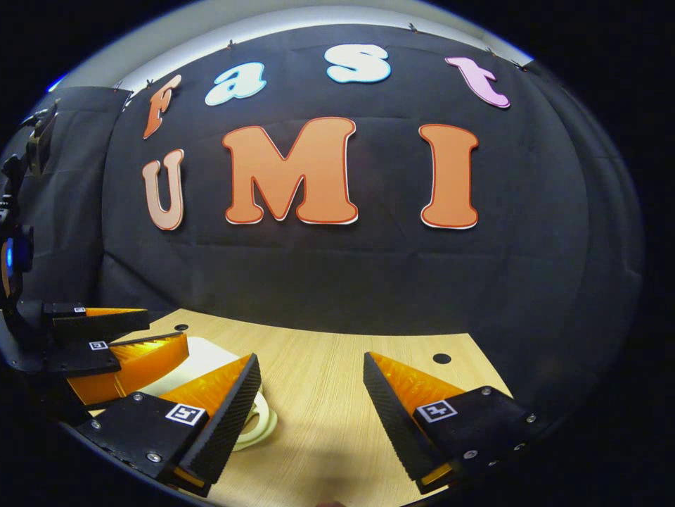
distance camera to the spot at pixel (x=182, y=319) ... 62.6 centimeters.
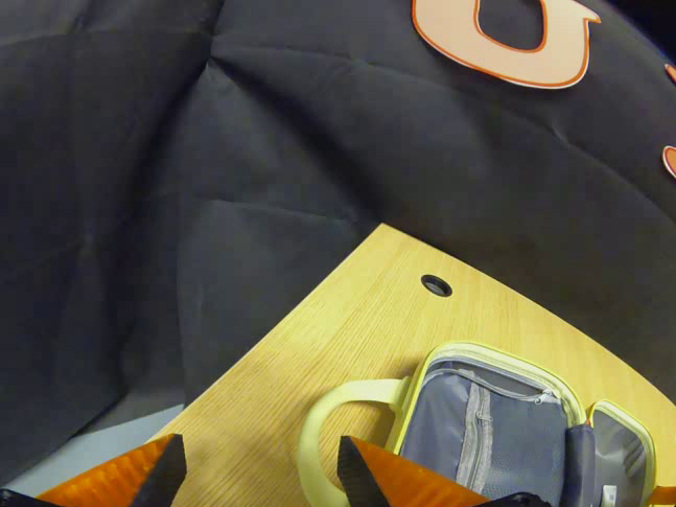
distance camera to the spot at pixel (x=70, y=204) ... 37.7 centimeters.
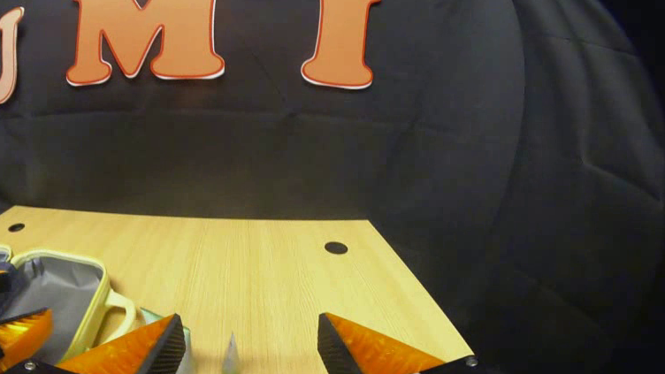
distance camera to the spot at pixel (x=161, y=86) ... 44.2 centimeters.
